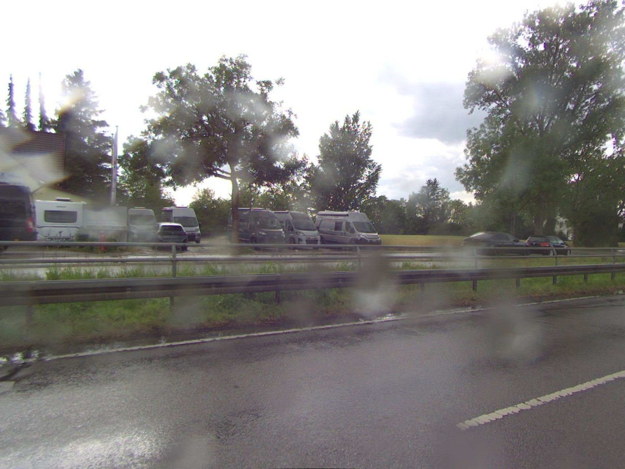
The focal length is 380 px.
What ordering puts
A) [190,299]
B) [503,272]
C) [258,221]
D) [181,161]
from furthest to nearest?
[258,221]
[181,161]
[503,272]
[190,299]

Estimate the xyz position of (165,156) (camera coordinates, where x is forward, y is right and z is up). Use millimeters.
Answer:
(20280, -7693, 3948)

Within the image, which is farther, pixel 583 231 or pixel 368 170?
pixel 583 231

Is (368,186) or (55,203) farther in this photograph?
(368,186)

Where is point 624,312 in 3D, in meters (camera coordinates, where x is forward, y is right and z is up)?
(8.10, 6.64, -1.60)

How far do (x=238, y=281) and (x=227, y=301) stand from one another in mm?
608

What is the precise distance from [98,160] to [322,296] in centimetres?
4177

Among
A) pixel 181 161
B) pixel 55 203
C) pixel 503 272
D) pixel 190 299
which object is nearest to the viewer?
pixel 190 299

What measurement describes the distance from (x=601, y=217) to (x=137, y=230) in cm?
5605

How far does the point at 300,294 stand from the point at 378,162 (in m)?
32.6

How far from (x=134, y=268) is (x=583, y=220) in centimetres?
5841

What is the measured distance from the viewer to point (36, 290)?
549cm

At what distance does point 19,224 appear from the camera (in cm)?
1571

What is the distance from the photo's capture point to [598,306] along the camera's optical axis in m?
8.63

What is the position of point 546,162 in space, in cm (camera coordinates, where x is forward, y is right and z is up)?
(4041, 2474, 727)

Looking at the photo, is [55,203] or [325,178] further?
[325,178]

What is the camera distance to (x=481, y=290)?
1013cm

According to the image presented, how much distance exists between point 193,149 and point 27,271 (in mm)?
12505

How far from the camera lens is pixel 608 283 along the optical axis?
12839 mm

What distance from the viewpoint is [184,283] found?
6.52m

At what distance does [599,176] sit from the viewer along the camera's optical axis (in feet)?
150

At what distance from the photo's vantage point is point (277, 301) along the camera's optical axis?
7561 millimetres

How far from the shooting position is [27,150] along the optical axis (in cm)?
2811
